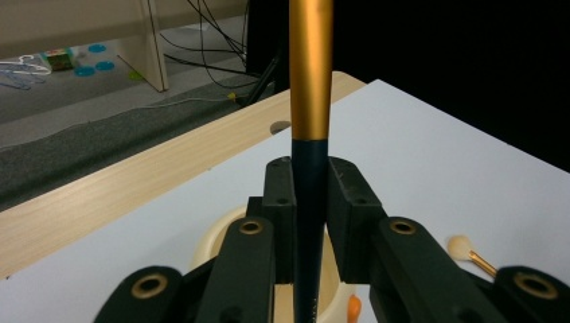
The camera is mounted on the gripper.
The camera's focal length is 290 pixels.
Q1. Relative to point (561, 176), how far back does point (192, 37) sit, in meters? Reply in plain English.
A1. Along the optical axis, point (192, 37) is offset behind point (561, 176) by 1.83 meters.

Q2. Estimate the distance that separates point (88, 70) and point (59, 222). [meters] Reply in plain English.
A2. Measured in 3D, the distance from point (88, 70) to point (59, 222) is 1.86 meters.

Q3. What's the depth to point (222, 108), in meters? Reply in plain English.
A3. Along the camera's viewing axis, point (222, 108) is 1.66 meters out.

